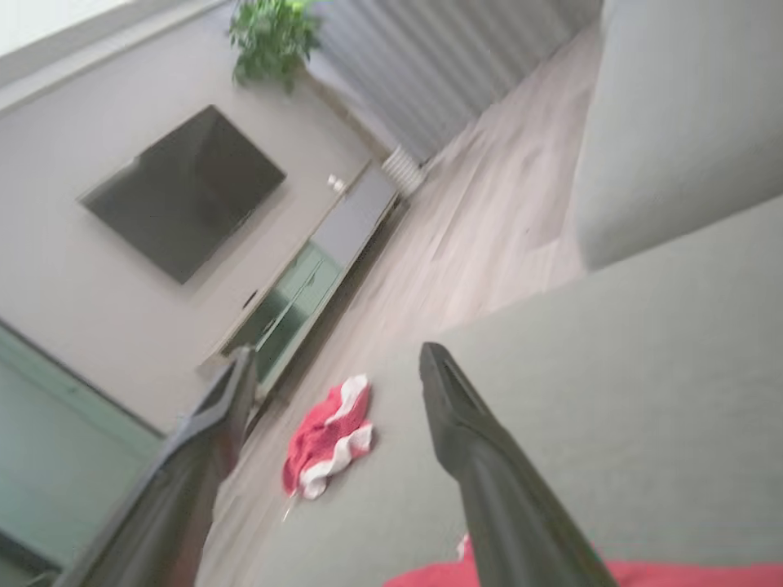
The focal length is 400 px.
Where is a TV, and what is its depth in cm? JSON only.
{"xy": [179, 198], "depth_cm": 252.6}
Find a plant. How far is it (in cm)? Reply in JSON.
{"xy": [273, 27], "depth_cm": 297.1}
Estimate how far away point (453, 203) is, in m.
2.387
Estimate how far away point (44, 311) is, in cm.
207.2
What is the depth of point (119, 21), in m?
2.630
